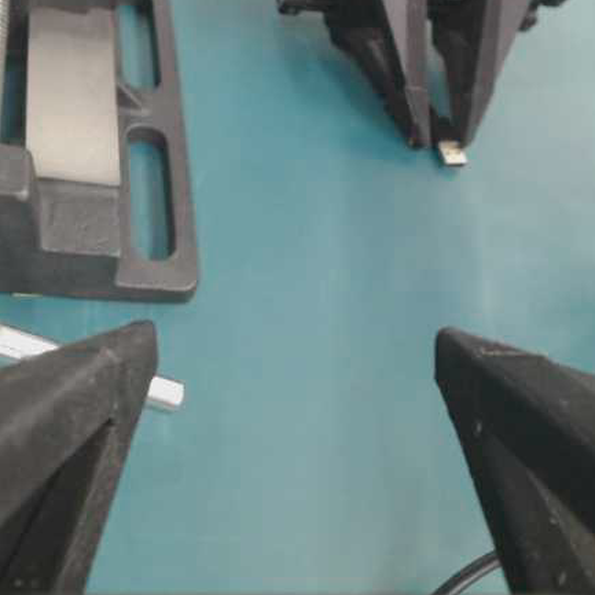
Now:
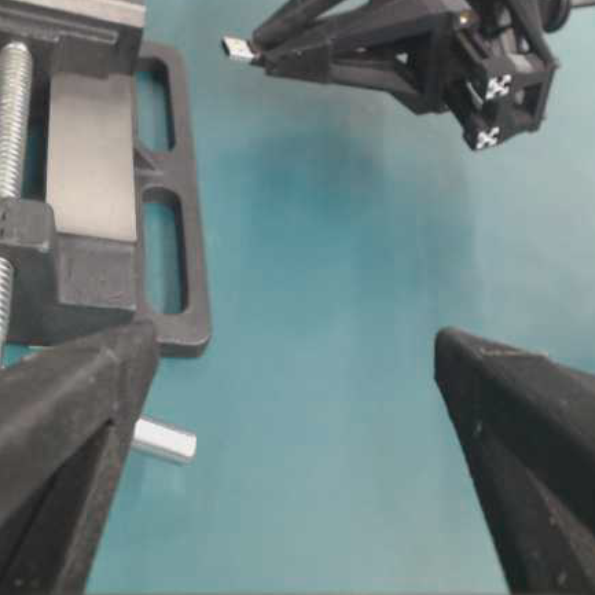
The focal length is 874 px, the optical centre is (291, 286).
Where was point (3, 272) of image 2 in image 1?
out of view
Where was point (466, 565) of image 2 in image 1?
[457, 508]
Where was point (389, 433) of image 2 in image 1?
[381, 377]
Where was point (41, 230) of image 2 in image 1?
[20, 176]
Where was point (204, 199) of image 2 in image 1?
[191, 139]
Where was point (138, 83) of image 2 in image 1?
[121, 17]
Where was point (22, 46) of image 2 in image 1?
out of view
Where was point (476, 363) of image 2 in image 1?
on the gripper
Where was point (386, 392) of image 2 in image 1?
[378, 335]
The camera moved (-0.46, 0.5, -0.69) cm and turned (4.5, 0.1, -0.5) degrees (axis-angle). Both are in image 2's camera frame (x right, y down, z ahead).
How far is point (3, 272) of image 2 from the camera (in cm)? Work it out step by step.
Match in image 1: out of view, so can't triangulate
Estimated depth ≈ 28.1 cm
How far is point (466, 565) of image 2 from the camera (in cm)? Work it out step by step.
Match in image 1: (457, 508)
Lens distortion: small
Corrected for the turn = (457, 508) rotated by (-4.5, -0.1, 0.5) degrees = (457, 584)
Parallax in y = 584 − 565 = 19 px
Pixels from centre = 584 − 286 = 298 px
Depth = (focal length × move down − pixels from centre × move ahead) / parallax = (874 × 0.5 − 298 × (-0.69)) / 19 = (437 − (-205.62)) / 19 = 642.62 / 19 = 33.8 cm
